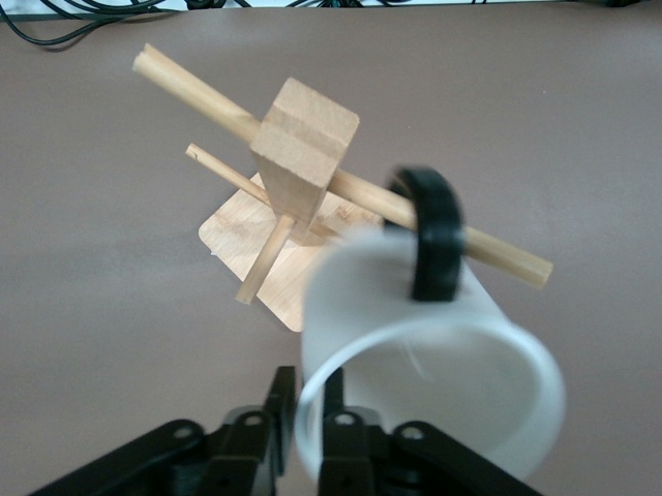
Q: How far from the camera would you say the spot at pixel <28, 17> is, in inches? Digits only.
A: 17.3
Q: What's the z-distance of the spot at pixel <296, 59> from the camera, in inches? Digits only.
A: 18.3
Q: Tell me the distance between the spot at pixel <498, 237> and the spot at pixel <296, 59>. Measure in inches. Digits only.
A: 12.5
